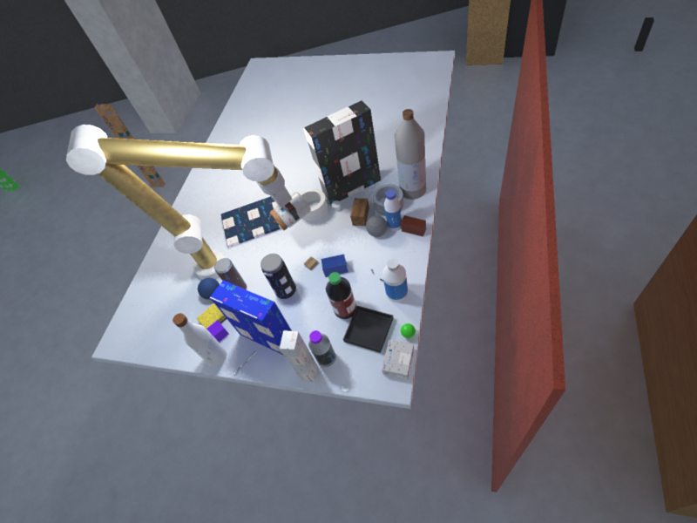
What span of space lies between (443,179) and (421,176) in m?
1.44

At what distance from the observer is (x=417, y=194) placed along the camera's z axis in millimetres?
1478

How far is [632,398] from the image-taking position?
191.6cm

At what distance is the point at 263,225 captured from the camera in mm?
1520

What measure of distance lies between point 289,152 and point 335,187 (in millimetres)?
349

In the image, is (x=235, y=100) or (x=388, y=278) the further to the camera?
(x=235, y=100)

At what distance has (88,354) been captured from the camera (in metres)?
2.48

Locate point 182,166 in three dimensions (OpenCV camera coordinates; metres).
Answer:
(-0.394, -0.227, 1.080)

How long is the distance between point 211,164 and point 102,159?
0.23 meters

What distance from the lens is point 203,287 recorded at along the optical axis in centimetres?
134.7

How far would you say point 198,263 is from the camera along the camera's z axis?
1404 mm

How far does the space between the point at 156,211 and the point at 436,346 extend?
146.4 cm

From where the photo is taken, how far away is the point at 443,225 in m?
2.59

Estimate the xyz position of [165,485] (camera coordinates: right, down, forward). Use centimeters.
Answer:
(-81.7, 99.5, 202.4)

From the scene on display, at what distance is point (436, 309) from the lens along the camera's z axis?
230.0 centimetres

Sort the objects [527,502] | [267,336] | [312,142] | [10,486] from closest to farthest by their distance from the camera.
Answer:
[267,336] → [312,142] → [527,502] → [10,486]
